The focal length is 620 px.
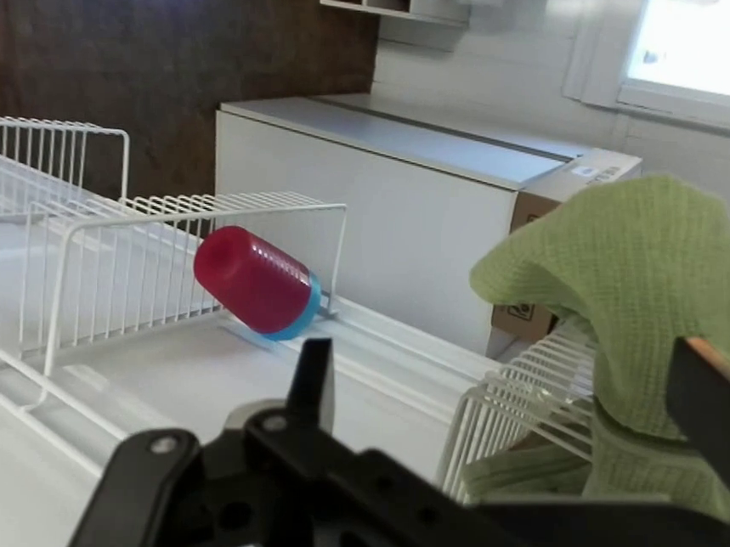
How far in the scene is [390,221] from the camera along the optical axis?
129.1cm

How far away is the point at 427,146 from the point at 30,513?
111.4 cm

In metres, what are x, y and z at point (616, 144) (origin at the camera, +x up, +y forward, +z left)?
(0.331, 1.584, -0.646)

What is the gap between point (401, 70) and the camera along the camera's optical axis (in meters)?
1.873

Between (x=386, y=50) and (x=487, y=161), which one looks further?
(x=386, y=50)

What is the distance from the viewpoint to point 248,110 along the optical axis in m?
1.428

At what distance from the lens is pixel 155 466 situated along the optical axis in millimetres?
101

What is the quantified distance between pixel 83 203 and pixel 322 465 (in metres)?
0.791

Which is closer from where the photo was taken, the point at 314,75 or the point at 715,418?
the point at 715,418

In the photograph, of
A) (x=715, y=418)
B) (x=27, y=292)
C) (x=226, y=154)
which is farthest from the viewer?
(x=226, y=154)

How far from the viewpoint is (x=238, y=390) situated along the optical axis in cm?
46.6

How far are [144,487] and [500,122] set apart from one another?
69.10 inches

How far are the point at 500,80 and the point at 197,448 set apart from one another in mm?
1755

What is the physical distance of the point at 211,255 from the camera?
508 millimetres

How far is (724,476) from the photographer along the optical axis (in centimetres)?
13.1

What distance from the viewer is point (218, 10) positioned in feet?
4.520

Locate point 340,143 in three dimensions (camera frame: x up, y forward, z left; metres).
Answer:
(0.270, 1.305, 0.051)

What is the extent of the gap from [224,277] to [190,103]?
1.009 meters

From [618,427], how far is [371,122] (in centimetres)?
135.2

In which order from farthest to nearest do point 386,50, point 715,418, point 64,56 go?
point 386,50
point 64,56
point 715,418

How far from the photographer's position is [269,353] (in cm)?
52.4

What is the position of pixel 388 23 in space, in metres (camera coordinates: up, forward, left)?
(0.742, 1.856, -0.071)

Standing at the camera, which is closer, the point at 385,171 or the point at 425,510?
the point at 425,510
